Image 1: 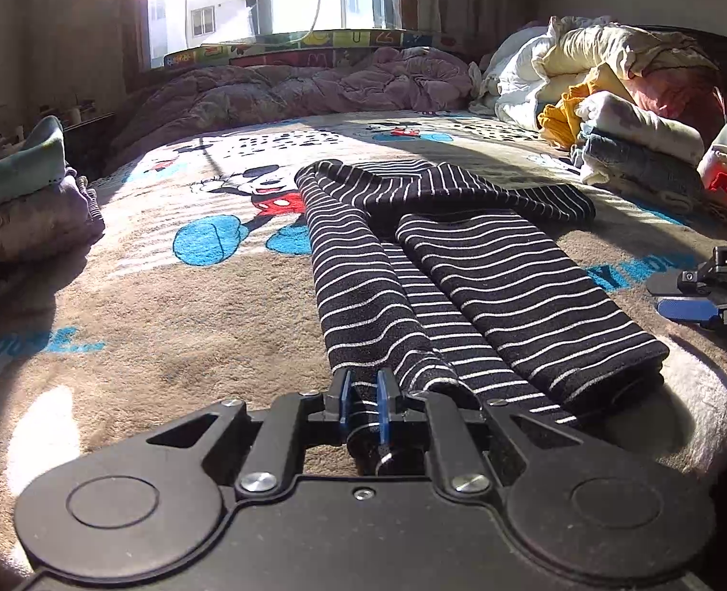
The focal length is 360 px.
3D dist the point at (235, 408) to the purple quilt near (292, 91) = 62.0 in
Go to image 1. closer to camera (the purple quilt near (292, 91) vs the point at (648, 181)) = the point at (648, 181)
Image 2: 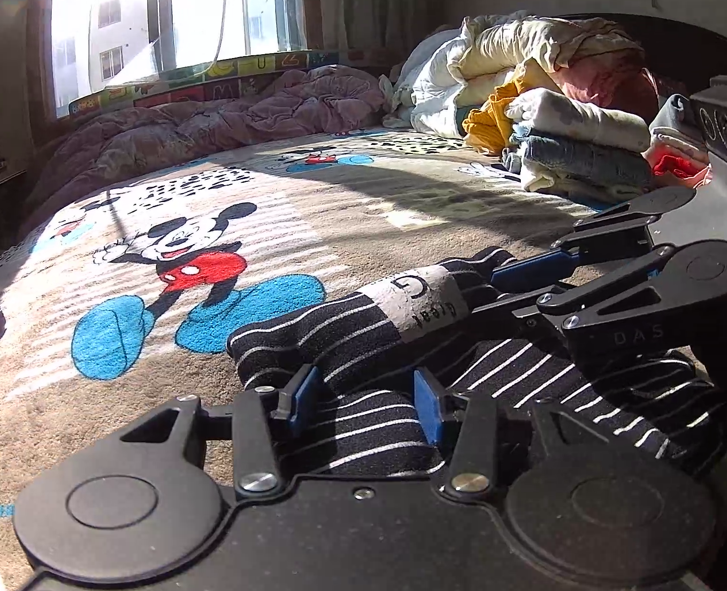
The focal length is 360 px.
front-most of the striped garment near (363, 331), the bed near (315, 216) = the striped garment
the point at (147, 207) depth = 23.7 in
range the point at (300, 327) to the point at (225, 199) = 17.4 in
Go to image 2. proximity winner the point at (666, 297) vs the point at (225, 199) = the point at (666, 297)
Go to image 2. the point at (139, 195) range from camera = 29.2 in
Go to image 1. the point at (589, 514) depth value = 1.7 in
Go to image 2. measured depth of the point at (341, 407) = 5.8 in
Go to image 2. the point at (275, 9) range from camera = 55.2 in
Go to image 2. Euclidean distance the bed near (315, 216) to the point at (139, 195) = 24.2 in
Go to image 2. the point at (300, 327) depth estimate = 6.5 in
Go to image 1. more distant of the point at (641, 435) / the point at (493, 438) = the point at (641, 435)
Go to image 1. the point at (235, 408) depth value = 3.4 in
